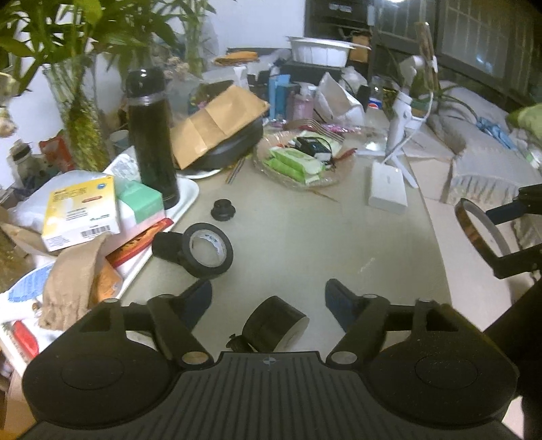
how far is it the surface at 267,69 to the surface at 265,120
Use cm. 16.4 cm
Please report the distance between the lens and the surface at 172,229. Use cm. 38.6 cm
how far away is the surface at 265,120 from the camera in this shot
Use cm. 73.9 cm
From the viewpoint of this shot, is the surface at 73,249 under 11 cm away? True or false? false
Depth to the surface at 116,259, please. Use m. 0.316 m
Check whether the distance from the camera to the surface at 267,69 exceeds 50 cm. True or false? true
